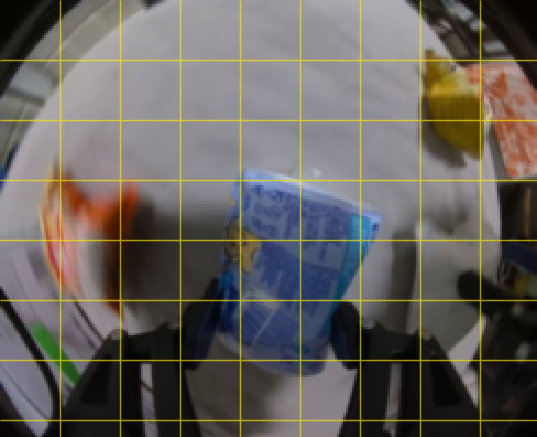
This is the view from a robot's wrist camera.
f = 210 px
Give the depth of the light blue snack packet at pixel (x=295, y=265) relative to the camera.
7.6 cm
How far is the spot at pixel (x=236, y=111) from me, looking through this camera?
9.5 cm
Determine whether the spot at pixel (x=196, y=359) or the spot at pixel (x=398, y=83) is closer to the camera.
the spot at pixel (x=196, y=359)
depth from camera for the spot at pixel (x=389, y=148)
10.5 cm
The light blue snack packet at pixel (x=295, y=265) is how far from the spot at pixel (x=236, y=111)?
8.2 cm
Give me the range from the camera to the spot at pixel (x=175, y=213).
10.2 cm
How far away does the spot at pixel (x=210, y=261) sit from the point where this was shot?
10.9 cm
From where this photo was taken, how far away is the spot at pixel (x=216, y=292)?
9.1 cm
